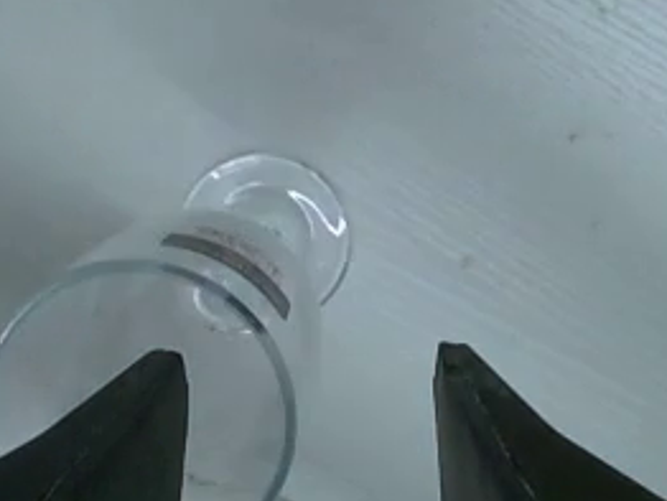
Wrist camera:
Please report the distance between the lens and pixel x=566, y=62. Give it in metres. ~0.363 metres
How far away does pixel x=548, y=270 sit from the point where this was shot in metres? ~0.375 metres
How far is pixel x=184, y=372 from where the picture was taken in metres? ~0.127 metres
